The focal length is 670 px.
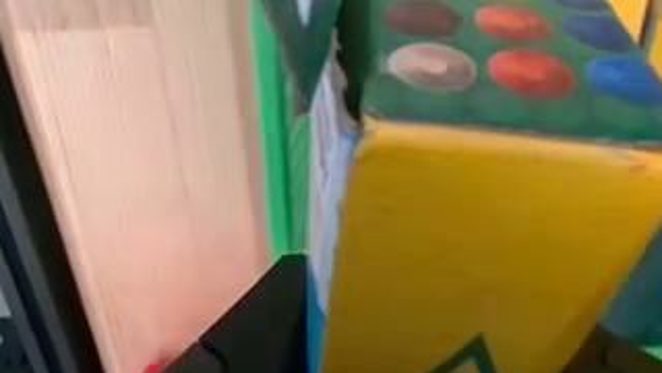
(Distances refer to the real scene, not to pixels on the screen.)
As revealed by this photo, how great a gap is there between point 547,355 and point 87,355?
0.815ft

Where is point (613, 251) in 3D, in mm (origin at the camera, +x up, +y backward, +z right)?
(-6, -58, 24)

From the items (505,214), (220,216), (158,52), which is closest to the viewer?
(505,214)

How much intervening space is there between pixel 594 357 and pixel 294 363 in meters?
0.03

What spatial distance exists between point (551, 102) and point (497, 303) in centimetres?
1.9

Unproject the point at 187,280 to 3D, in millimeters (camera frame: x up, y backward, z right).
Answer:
(-35, -251, -54)

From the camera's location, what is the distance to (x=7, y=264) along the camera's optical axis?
0.25m

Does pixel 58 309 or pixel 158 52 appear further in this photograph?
pixel 58 309

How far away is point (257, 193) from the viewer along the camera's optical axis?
9.07 inches

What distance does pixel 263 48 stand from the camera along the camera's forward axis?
193mm

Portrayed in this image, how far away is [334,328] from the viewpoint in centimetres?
6.6

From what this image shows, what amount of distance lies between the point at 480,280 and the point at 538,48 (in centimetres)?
2.3

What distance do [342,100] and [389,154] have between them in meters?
0.01

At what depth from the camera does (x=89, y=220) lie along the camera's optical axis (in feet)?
0.78

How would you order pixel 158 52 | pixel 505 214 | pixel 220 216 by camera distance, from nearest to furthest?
pixel 505 214, pixel 158 52, pixel 220 216

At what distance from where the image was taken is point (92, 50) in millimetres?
204

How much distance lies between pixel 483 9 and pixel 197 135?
0.16 meters

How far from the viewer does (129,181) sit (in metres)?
0.23

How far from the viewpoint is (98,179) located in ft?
0.75

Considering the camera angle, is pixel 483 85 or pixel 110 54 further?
pixel 110 54

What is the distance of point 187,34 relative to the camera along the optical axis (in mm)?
200

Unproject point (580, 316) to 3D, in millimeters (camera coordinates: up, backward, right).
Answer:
(-12, -62, 23)

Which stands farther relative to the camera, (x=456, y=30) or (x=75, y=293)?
(x=75, y=293)
